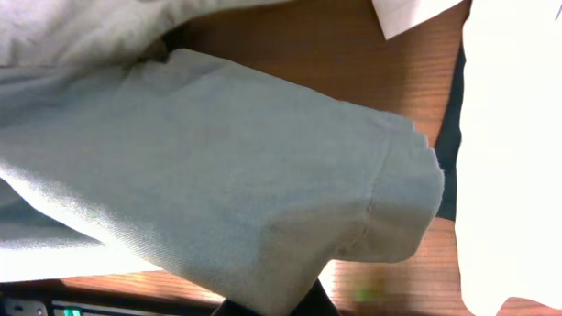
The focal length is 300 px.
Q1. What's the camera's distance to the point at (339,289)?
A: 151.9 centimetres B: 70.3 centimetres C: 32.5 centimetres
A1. C

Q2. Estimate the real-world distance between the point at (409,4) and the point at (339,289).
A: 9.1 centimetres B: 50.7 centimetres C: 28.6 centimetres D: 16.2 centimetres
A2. C

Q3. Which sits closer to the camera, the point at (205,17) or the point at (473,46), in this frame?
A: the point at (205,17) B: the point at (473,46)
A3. B

